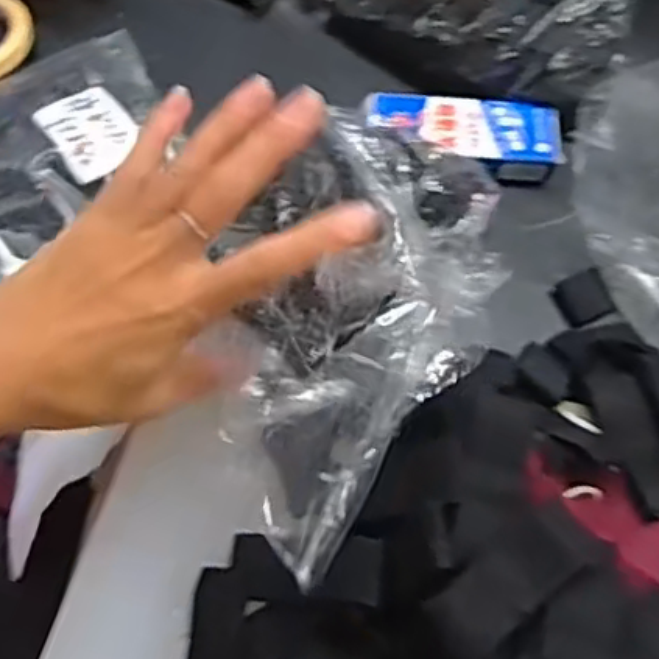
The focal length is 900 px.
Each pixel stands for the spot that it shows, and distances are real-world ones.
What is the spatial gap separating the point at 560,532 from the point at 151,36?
1.275ft

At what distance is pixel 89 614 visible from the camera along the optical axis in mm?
375

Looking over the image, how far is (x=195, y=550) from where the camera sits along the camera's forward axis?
38.4 cm

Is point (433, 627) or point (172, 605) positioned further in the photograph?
point (172, 605)

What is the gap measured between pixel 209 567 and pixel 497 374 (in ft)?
0.503

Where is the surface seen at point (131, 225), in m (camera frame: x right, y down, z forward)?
(-0.075, -0.040, 0.334)

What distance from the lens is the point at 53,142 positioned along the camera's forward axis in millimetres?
441

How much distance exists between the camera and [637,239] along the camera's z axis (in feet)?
1.646

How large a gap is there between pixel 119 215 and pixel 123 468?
0.118 m

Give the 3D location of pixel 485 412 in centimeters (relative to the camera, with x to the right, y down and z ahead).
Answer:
(6.1, 3.1, 37.0)

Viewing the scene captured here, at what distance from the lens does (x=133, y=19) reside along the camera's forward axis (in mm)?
546

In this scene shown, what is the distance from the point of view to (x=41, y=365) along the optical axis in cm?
31.4

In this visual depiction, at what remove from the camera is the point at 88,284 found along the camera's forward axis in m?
0.328

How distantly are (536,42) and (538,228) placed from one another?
10.4 centimetres

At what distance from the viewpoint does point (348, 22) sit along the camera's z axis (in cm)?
53.8

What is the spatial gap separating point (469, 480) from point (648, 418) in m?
0.115

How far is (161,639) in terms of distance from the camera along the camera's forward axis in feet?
1.222

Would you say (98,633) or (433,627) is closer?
(433,627)

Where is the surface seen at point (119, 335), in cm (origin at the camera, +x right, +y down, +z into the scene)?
(-7.7, 0.1, 32.3)

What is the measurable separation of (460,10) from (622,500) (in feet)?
0.886
